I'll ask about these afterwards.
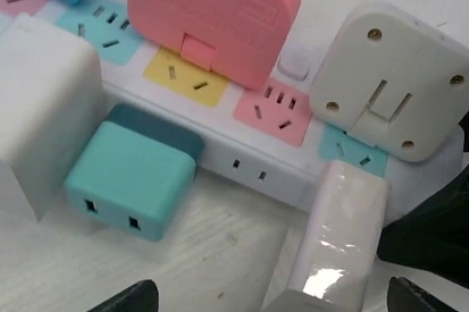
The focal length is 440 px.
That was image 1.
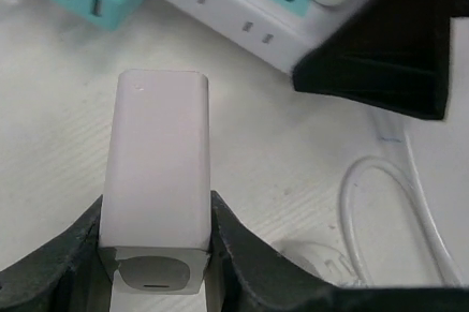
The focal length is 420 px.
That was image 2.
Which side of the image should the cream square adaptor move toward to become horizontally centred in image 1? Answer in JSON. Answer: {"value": "left"}
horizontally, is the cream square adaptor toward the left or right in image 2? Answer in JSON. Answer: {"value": "left"}
